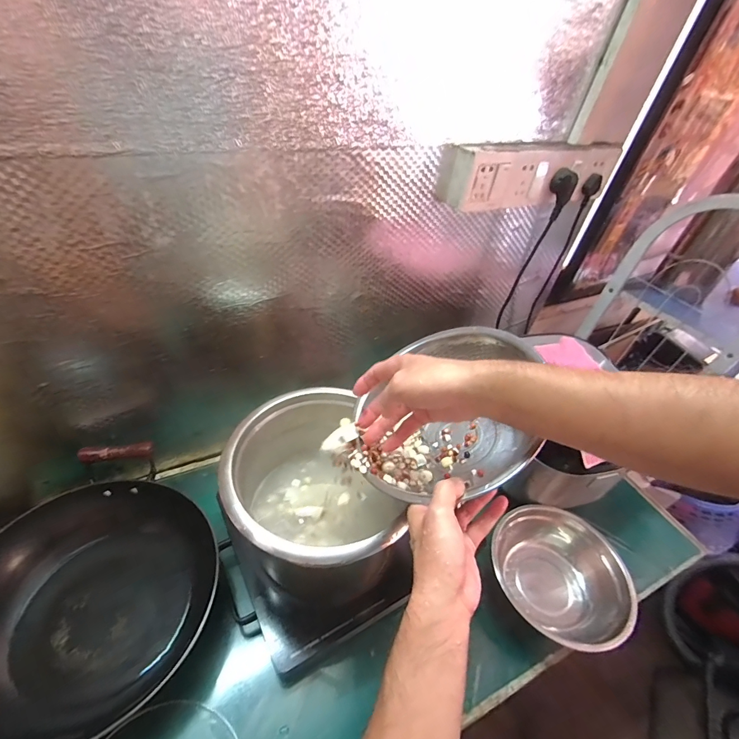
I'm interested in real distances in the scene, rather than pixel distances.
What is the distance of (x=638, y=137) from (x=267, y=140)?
2.698 ft

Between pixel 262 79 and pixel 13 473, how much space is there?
2.688 feet

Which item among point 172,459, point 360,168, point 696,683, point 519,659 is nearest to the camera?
point 360,168

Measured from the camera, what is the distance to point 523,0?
545 millimetres

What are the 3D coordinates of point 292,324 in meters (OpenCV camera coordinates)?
(-0.146, -0.084, 0.727)

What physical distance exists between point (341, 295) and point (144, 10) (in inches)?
16.42

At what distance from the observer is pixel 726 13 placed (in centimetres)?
72.1

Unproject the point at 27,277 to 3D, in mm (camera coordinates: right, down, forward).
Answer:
(-427, -113, 473)

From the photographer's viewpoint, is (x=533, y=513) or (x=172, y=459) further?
(x=172, y=459)

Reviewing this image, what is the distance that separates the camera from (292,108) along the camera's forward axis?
0.481 meters

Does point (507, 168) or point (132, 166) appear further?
point (507, 168)

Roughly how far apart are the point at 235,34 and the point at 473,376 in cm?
43.3

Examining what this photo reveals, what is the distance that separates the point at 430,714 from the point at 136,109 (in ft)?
2.044

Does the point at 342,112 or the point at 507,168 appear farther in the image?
the point at 507,168

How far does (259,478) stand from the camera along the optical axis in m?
0.611

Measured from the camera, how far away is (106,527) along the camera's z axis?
60.5 cm

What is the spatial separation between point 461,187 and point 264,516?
2.020ft

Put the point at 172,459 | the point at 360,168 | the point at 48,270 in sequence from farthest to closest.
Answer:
the point at 172,459 > the point at 360,168 > the point at 48,270

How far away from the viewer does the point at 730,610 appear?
1360mm

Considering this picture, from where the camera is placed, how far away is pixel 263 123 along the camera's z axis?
475mm

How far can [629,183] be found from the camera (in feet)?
3.018

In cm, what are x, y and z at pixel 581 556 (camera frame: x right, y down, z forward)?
(40.0, 35.5, 70.2)

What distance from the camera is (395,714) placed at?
26.7 centimetres
